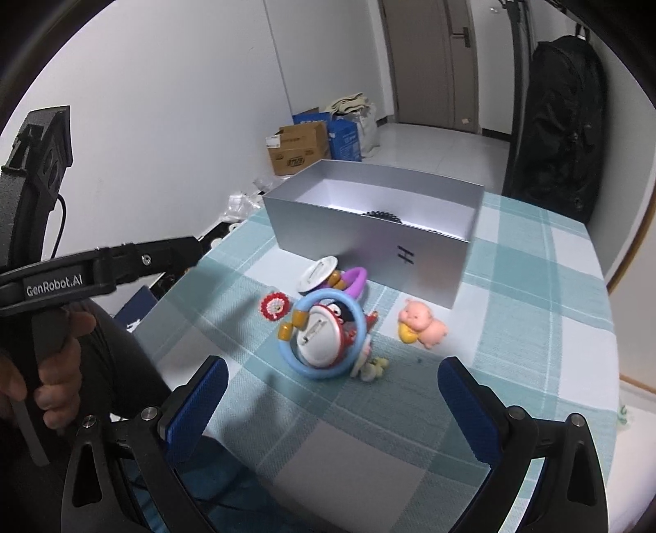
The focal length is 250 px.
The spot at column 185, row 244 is 9 cm above the tabletop.
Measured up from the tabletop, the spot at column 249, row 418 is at 0 cm.
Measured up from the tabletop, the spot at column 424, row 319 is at 2 cm.
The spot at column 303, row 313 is 3 cm above the tabletop.
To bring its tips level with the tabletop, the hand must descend 3 cm.
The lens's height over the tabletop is 15 cm.
